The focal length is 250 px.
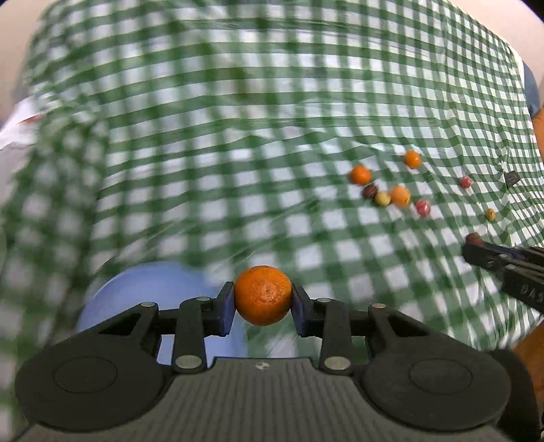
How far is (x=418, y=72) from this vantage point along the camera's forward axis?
1.621 ft

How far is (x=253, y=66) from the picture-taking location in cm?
43.9

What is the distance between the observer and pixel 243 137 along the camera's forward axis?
0.475 m

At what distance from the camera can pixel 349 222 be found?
0.380 meters

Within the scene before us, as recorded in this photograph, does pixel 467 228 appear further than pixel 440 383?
Yes

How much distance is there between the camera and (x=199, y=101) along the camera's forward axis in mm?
455

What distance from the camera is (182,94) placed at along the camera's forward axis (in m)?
0.440

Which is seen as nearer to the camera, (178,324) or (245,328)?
(178,324)

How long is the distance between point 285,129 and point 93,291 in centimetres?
45.2

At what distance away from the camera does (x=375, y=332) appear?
0.080m

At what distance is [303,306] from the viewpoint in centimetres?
11.0

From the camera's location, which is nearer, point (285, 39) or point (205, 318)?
point (205, 318)

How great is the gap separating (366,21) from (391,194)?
0.427 meters

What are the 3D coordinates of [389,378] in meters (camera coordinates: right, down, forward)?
(0.031, 0.037, 0.049)

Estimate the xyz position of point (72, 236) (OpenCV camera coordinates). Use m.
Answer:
(-0.277, 0.014, 0.289)

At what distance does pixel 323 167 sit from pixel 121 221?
0.357 metres

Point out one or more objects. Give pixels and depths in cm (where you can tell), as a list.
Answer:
- blue plate [142, 299]
- green checked cloth [237, 135]: 47.6 cm
- orange [262, 295]: 13.2 cm

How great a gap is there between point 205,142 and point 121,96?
0.207m
